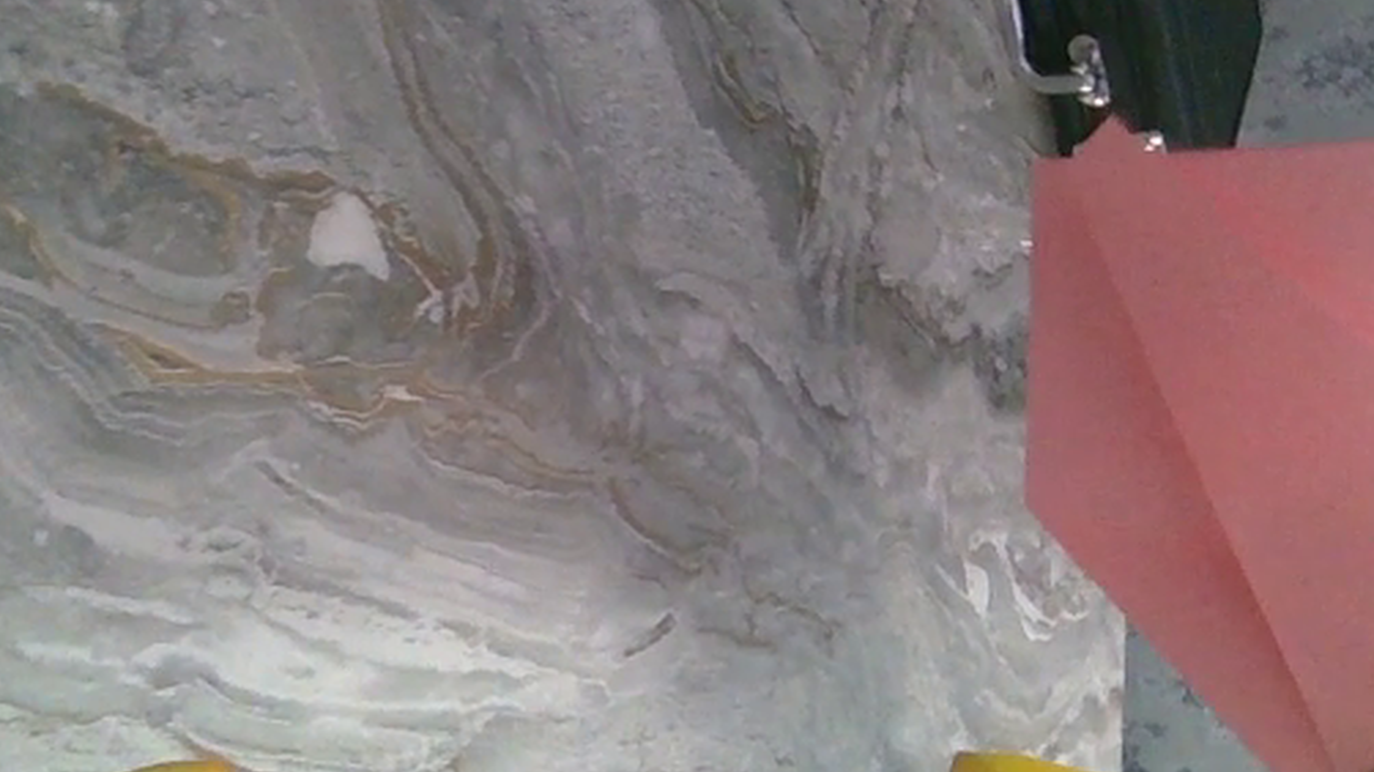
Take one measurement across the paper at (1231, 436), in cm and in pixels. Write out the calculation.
True size ~ 15.3 cm
Edge pixels: (1225, 718), (1239, 151)
Size in the image = sqrt((1239 - 1225)**2 + (718 - 151)**2) = 567 px
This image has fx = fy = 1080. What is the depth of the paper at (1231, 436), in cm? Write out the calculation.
Depth = focal length * true size / size in the image = 1080 * 15.3 / 567 = 29.1 cm
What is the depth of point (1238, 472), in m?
0.273
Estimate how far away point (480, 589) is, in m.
0.267
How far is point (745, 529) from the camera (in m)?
0.353
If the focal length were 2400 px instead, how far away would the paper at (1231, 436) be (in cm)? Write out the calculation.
Depth = focal length * true size / size in the image = 2400 * 15.3 / 567 = 64.8 cm
